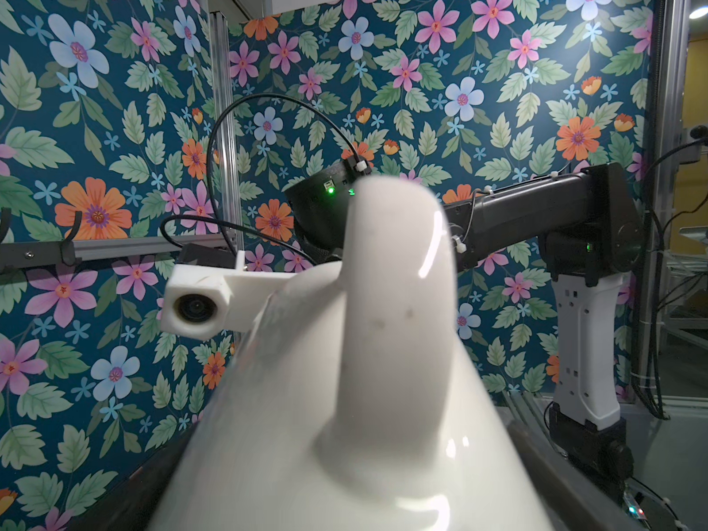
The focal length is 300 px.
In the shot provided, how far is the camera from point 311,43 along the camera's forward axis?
0.772 meters

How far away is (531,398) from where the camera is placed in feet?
2.345

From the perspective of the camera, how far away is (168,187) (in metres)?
0.639

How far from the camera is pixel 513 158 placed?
70.2 cm

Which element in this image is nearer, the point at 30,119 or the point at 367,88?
the point at 30,119

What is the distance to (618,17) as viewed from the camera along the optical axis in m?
0.626

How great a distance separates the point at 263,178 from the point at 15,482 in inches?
27.41

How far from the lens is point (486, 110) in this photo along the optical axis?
703 millimetres

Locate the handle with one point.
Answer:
(387,298)

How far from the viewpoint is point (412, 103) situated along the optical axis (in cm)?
73.6

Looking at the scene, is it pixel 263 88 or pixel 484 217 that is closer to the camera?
pixel 484 217

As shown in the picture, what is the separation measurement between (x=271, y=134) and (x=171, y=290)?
76.1cm

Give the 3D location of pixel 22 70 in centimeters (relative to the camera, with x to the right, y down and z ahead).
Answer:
(-43.6, -24.2, 40.4)

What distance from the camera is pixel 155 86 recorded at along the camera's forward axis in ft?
1.976

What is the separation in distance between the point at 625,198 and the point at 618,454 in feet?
0.982

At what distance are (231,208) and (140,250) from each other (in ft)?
1.008

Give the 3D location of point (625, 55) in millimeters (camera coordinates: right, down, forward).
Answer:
(594, -429, 631)

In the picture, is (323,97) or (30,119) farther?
(323,97)
